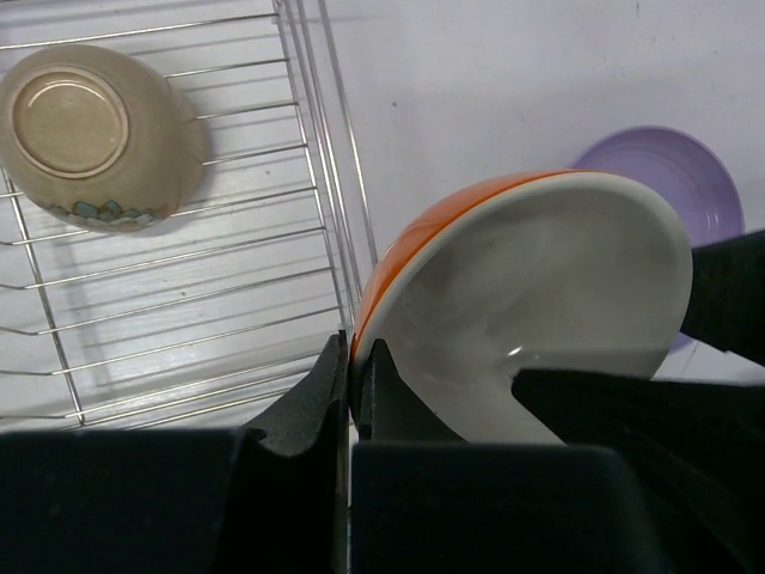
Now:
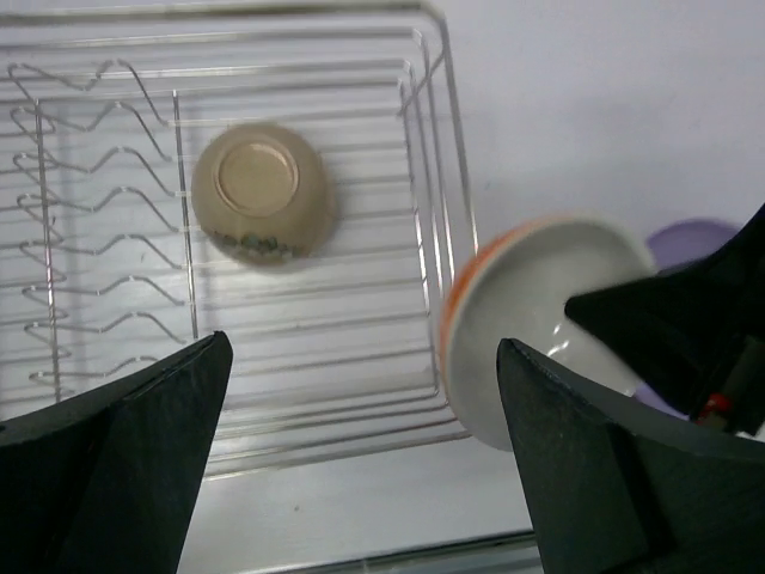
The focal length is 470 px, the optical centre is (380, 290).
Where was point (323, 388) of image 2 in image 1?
[223, 359]
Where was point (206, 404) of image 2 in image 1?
on the gripper
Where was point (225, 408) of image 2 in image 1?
[112, 396]
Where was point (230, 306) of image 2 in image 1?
[96, 280]
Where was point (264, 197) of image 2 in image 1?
[86, 152]
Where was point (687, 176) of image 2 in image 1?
[622, 72]
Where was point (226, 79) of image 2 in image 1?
out of view
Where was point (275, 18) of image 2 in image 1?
out of view
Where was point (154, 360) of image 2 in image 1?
[13, 354]
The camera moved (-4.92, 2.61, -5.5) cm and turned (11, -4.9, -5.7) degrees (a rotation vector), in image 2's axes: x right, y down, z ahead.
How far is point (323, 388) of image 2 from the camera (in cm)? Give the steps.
In image 1: (223, 359)
Lens distortion: small
Corrected for the turn = (223, 359) rotated by (-11, 4.9, 5.7) degrees = (250, 437)
Parallax in x = 250 - 323 = -73 px
Pixels from centre = 250 - 380 = -130 px
Depth = (focal length · move right - pixels from centre · move ahead) / parallax = (470 · (-4.92) - (-130) · (-5.5)) / (-73) = (-2312.4 - 715) / (-73) = -3027.4 / (-73) = 41.5 cm
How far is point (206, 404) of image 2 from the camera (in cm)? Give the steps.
In image 1: it moves with the camera, so can't triangulate
Depth ≈ 13.0 cm
